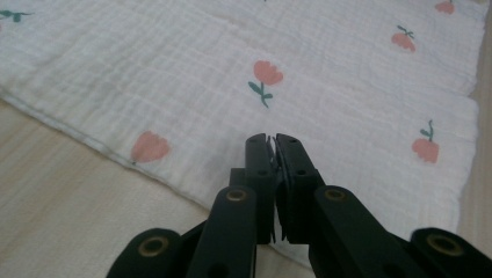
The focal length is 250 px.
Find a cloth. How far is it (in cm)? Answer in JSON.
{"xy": [325, 74], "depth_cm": 15.1}
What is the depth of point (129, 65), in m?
0.127
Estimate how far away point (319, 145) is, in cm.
12.9
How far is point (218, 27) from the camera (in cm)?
15.0
